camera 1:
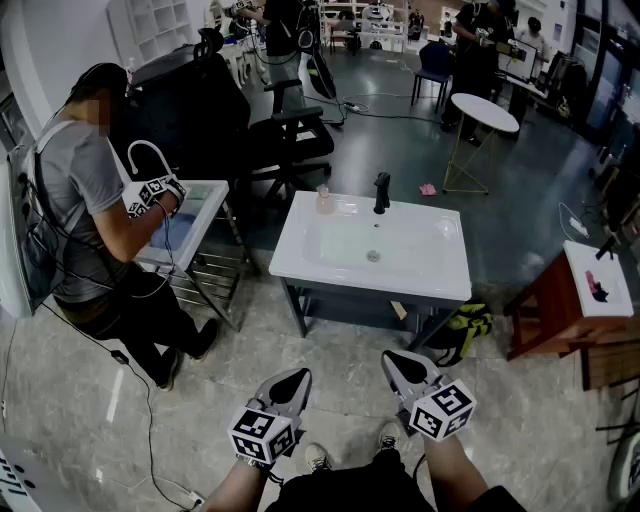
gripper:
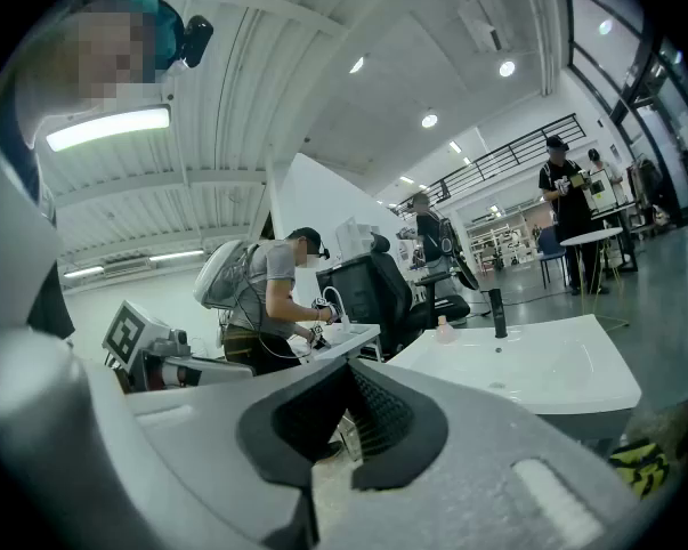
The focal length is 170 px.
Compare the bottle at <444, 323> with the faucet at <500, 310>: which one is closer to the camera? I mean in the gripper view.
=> The faucet.
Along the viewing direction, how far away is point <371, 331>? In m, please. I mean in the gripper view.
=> About 1.03 m.
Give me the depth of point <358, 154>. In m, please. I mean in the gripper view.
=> About 5.40 m.
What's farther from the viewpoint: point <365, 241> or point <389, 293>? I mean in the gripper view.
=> Point <365, 241>.
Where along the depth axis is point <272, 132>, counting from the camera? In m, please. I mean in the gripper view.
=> About 1.47 m.
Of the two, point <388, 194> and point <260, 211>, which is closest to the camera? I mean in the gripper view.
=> Point <260, 211>.
